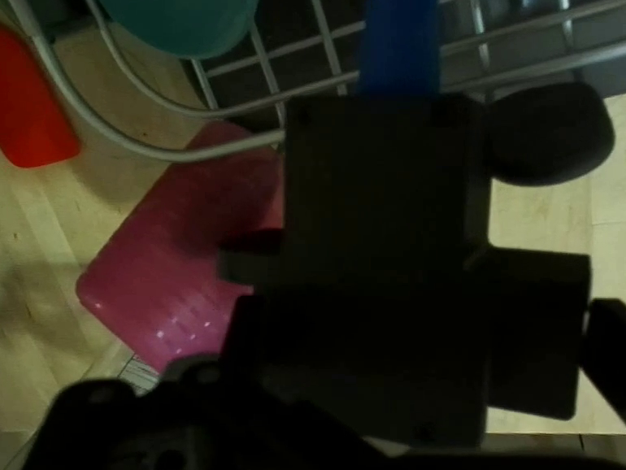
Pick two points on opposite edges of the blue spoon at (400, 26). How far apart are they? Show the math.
Actual size ≈ 2.0 cm
Edge pixels: (365, 26), (438, 26)
Size in the image = 438 - 365 = 73 px
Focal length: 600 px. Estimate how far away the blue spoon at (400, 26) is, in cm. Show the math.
Depth = focal length × actual size / size in the image = 600 × 2.0 / 73 = 16.4 cm
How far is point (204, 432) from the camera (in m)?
0.110
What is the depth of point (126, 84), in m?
0.341
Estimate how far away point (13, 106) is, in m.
0.357
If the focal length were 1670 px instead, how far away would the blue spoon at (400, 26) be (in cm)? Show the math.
Depth = focal length × actual size / size in the image = 1670 × 2.0 / 73 = 45.8 cm
